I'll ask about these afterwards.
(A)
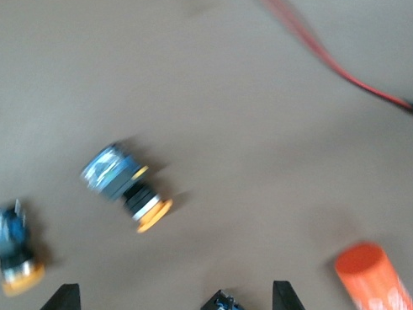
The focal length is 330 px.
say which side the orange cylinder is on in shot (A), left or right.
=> Right.
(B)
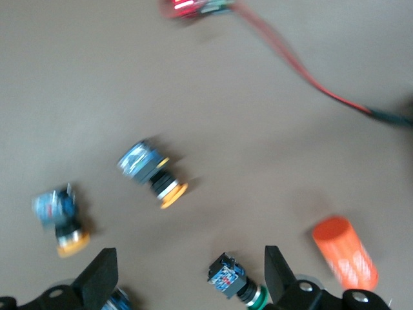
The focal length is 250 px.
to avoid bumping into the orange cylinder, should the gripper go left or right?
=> Left.
